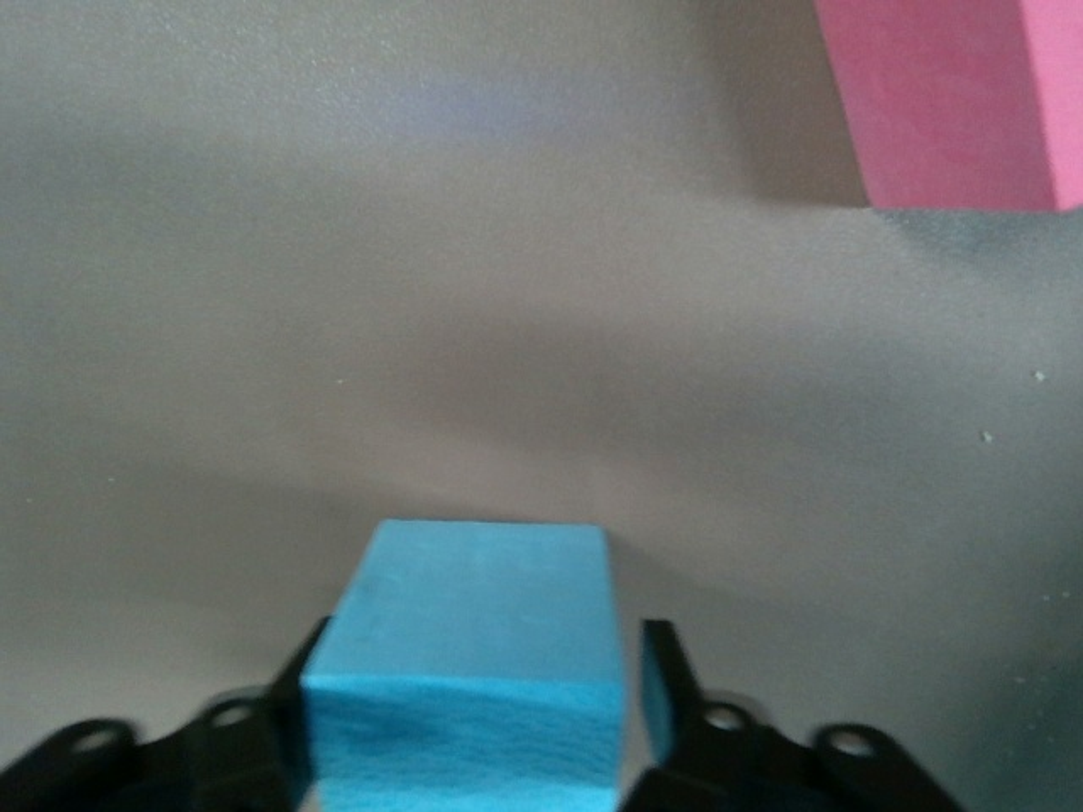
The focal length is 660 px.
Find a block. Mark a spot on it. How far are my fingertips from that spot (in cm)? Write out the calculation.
Where the fingertips would meet: pixel (502, 647), depth ≈ 16.4 cm
Block: pixel (464, 675), depth ≈ 11.8 cm
Forward = object depth - fingertip depth = 11.8 - 16.4 = -4.6 cm
Right of the fingertips ≈ -0.4 cm
Down from the fingertips ≈ -1.2 cm
Total distance = sqrt(forward^2 + right^2 + down^2) = sqrt((-4.6)^2 + (-0.4)^2 + (-1.2)^2) = 4.8 cm
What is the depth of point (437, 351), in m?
0.16
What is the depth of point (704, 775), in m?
0.09
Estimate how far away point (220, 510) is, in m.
0.17
